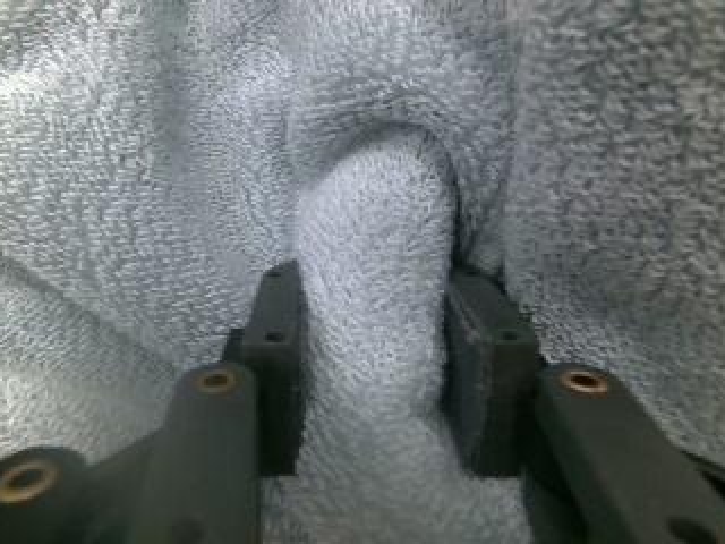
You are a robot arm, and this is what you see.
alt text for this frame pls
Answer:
Close-up of two dark gripper fingers around a raised fold of terry cloth.
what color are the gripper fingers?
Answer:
They're dark grey, close to black.
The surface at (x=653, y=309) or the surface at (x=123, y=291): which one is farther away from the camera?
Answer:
The surface at (x=123, y=291).
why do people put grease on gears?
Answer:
Grease cuts friction and wear between the gear teeth, so they run smoother and last longer.
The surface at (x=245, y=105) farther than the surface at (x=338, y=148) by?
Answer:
2.8 centimetres.
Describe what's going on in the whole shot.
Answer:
A wrist-camera view shows two dark gripper fingers coming in from the bottom, one on each side of a raised fold of fluffy looped fabric. The pale blue-grey cloth fills the rest of the view in soft folds.
